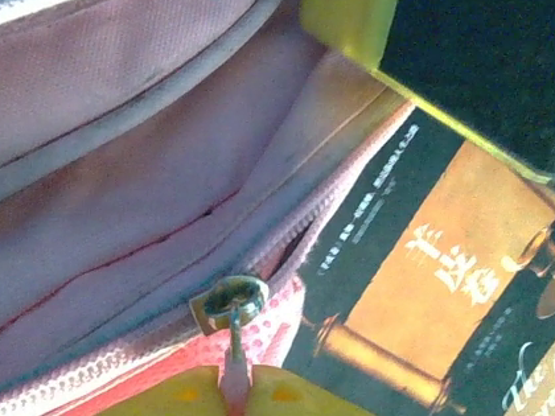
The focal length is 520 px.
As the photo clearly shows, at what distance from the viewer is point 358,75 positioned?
0.14 meters

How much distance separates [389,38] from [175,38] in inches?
2.66

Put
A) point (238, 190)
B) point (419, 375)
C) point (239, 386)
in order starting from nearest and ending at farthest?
point (239, 386)
point (238, 190)
point (419, 375)

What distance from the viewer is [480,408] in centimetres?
22.3

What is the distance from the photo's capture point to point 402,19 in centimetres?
8.8

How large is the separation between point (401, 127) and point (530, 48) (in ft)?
0.30

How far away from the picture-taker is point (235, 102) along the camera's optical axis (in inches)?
5.94

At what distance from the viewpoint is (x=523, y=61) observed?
0.08 metres

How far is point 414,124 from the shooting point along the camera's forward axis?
17.4 cm

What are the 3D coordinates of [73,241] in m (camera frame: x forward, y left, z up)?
(0.135, 0.055, -0.009)

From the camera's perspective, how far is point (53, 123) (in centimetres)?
12.7

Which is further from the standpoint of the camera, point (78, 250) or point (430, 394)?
point (430, 394)

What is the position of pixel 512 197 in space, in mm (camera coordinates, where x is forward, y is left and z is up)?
(200, -87, 4)

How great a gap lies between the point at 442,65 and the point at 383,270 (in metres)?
0.11

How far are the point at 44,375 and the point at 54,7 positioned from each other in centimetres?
8.7

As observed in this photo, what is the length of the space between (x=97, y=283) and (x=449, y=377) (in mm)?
148

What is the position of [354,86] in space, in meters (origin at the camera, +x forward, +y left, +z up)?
(0.142, -0.021, 0.033)

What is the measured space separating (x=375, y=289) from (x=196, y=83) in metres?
0.10

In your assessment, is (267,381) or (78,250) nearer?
(267,381)

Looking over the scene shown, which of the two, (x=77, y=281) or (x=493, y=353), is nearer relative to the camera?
(x=77, y=281)

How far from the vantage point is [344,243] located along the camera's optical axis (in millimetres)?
174

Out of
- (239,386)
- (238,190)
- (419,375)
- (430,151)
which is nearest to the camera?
(239,386)

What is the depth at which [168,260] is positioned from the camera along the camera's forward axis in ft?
0.44
